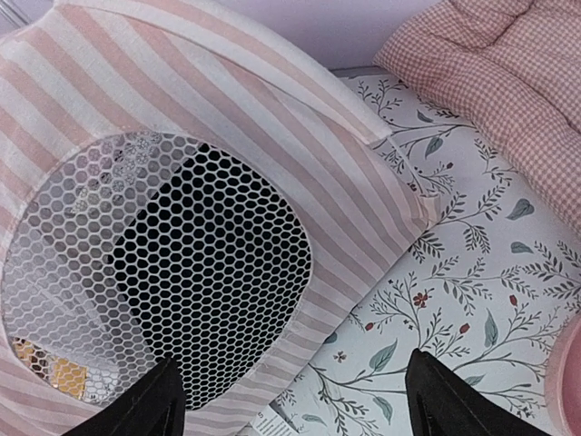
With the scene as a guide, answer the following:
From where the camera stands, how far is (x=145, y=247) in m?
0.146

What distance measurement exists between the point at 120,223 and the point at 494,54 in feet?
1.267

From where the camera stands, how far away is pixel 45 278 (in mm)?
122

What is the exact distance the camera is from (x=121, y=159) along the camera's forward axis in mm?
127

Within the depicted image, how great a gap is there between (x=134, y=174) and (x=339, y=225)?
131mm

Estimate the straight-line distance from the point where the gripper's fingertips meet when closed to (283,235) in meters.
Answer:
0.102

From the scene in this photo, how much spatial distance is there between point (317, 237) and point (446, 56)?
0.266 meters

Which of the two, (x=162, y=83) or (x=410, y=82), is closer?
(x=162, y=83)

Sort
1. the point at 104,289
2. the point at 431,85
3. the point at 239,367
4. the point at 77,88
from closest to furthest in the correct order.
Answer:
1. the point at 77,88
2. the point at 104,289
3. the point at 239,367
4. the point at 431,85

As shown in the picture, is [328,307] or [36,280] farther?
[328,307]

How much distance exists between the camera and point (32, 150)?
10.3 centimetres

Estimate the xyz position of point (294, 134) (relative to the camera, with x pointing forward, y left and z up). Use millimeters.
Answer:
(161, -1, 43)

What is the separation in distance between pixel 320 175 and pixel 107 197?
117 mm

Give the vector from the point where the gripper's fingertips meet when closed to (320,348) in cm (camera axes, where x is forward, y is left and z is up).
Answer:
(17.2, -2.5, -6.8)

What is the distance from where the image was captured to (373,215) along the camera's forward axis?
0.217m

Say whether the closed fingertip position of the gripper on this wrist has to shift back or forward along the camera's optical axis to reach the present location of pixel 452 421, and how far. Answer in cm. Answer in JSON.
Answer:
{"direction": "back", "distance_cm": 3.5}

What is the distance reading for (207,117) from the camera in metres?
0.138

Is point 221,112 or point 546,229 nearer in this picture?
point 221,112

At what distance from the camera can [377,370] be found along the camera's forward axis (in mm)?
236

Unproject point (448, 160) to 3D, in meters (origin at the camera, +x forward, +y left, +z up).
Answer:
(0.294, -0.165, 0.059)

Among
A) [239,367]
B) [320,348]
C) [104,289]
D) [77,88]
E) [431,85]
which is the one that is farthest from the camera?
[431,85]

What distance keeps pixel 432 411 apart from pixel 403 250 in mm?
196

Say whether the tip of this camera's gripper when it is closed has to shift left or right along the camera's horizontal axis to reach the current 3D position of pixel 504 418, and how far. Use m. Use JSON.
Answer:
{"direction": "right", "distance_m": 0.049}

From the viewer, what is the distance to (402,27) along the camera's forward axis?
31.6 centimetres

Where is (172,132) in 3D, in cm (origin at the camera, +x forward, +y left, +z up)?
(13.4, 5.6, 3.9)

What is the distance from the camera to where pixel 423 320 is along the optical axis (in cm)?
23.9

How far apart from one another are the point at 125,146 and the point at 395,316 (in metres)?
0.241
